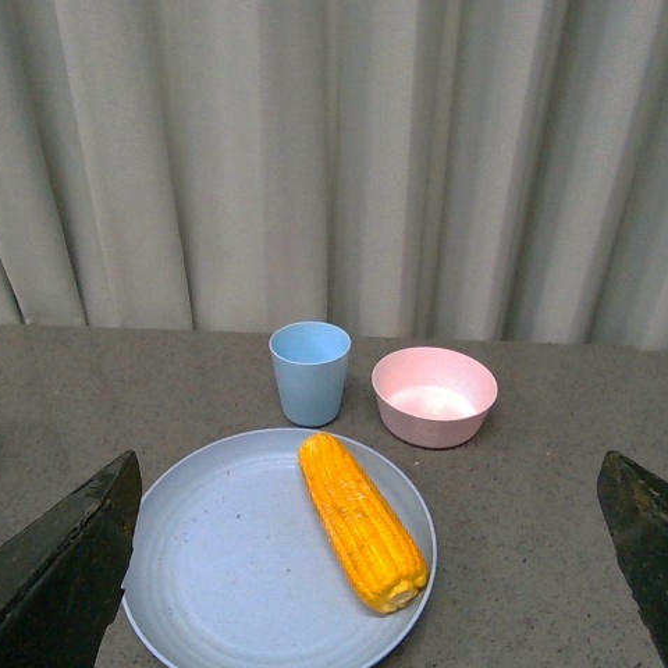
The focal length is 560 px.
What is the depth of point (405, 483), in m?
0.44
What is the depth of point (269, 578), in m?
0.40
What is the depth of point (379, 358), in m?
0.66
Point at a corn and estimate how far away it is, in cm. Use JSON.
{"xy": [383, 562], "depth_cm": 35.7}
